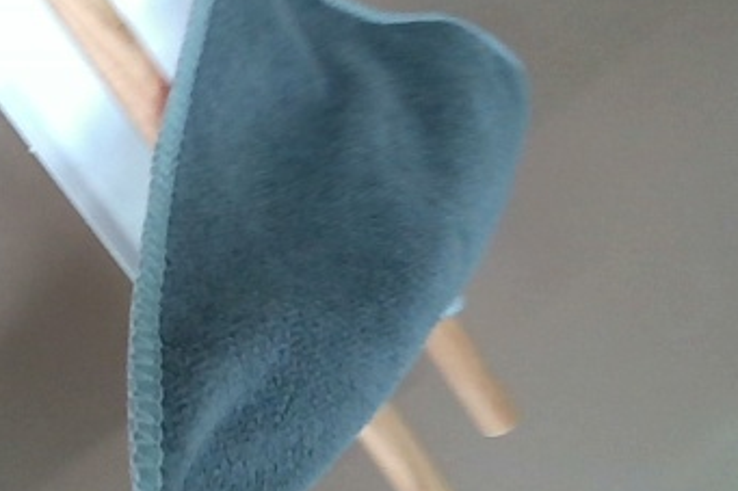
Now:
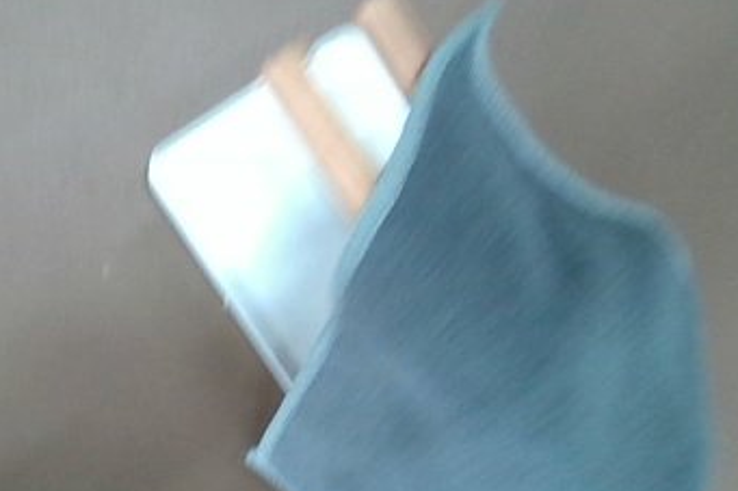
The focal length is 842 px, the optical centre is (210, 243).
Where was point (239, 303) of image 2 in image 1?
[46, 151]
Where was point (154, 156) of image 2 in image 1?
out of view
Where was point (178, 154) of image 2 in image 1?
out of view
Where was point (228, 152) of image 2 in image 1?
out of view
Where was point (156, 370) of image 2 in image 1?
out of view
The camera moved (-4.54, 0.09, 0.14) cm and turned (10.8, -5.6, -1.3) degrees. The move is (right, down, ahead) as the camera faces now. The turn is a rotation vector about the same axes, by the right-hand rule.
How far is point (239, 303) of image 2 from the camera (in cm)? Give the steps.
Same point in image 1: (46, 151)
Lens distortion: small
Without the rotation = (46, 151) rotated by (-10.8, 5.6, 1.3) degrees = (131, 308)
Shift in x = 131 - 239 = -108 px
Pixels from centre = 131 - 210 = -79 px
Depth = (focal length * move right - pixels from centre * move ahead) / shift = (842 * (-4.54) - (-79) * 0.14) / (-108) = (-3822.68 - (-11.06)) / (-108) = -3811.62 / (-108) = 35.3 cm
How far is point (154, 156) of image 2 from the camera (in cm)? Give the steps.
Same point in image 1: out of view, so can't triangulate
Estimated depth ≈ 34.1 cm
